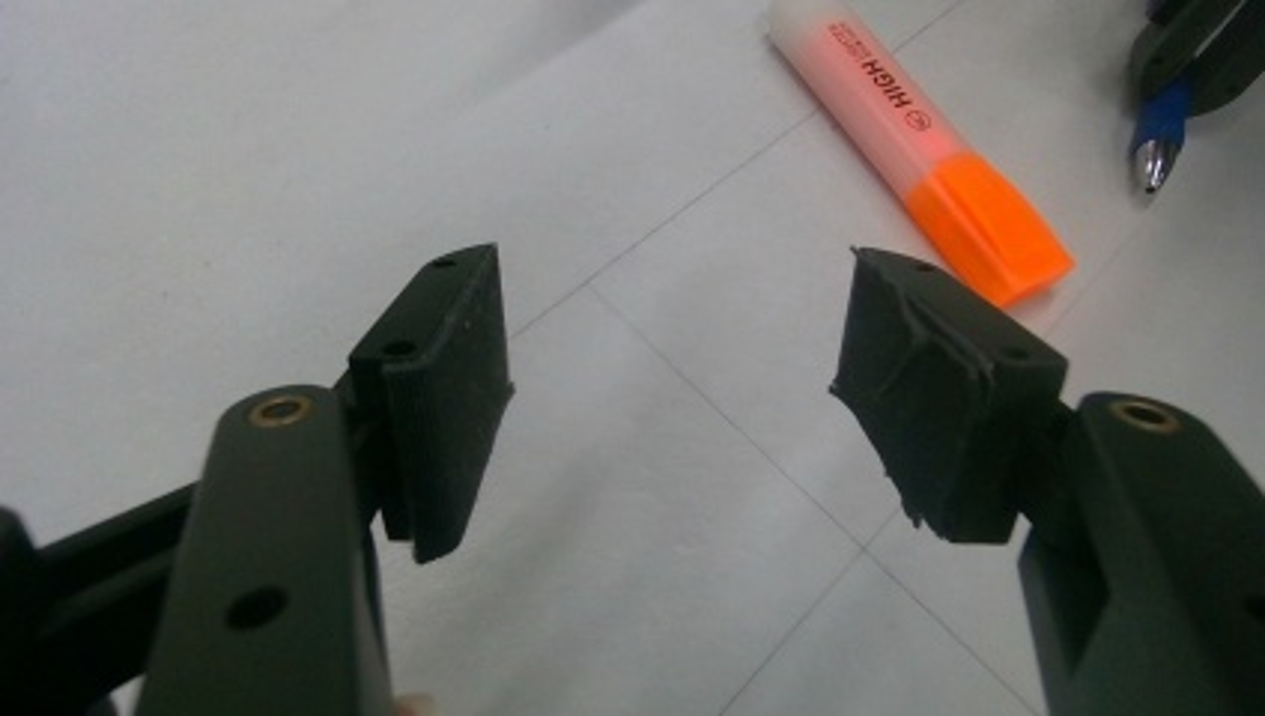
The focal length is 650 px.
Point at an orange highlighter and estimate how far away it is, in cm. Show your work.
Position in the image: (986, 231)
Opposite edges: (878, 172), (944, 116)
Size in pixels = √((944 − 878)² + (172 − 116)²) = 87 px
Physical size ≈ 2.4 cm
Depth = focal length × physical size ÷ size in pixels = 650 × 2.4 ÷ 87 = 17.9 cm
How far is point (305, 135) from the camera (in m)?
0.187
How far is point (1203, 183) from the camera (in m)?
0.193
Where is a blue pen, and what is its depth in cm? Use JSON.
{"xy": [1165, 108], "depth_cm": 19.2}
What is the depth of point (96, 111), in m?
0.188
